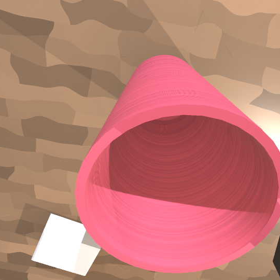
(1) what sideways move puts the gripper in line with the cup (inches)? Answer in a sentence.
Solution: The left/right displacement of the cup relative to the tool tip is 0.9 inches right.
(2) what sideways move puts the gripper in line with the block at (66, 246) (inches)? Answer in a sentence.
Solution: The left/right displacement of the block at (66, 246) relative to the tool tip is 2.4 inches left.
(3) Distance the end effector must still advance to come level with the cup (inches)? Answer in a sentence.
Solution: Along the gripper's pointing direction, the cup lies ahead of the fingertips by 2.0 inches.
